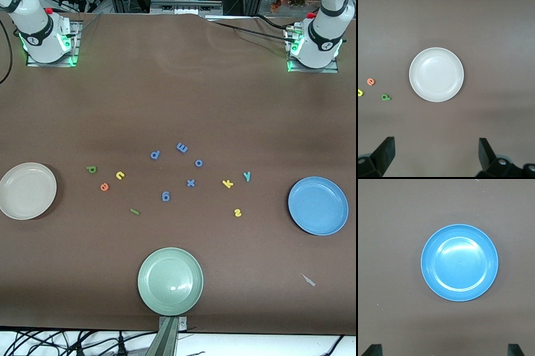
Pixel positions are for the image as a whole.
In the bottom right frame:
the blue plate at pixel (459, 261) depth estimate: 55.5 cm.
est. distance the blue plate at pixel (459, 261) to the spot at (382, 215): 24.6 cm.
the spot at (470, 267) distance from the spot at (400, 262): 18.7 cm.
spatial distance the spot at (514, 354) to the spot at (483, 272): 42.3 cm.
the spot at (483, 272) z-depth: 54.8 cm.
